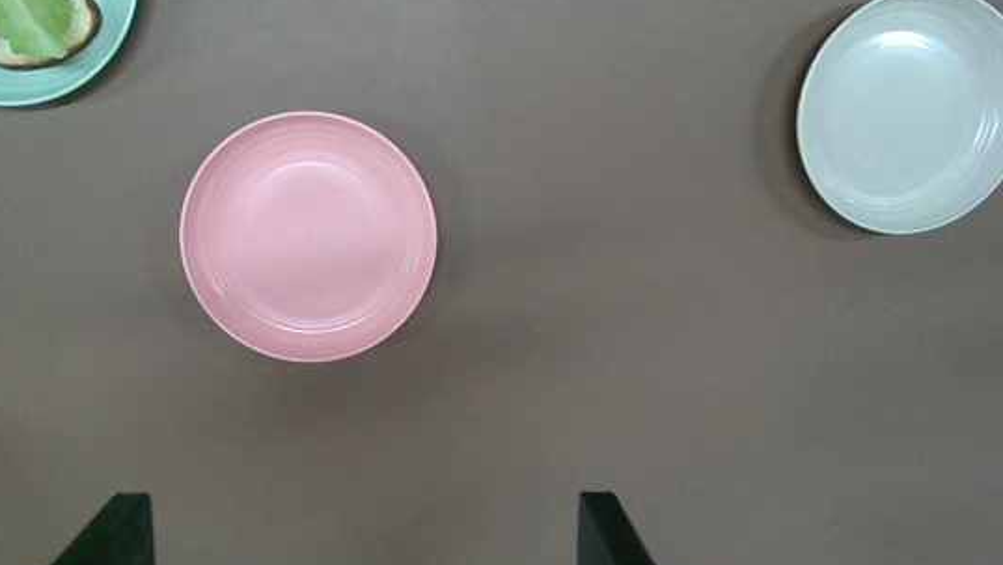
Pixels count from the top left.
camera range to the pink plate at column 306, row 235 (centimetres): 58.2
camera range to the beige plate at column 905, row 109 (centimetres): 58.9
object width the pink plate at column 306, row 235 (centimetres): 19.9
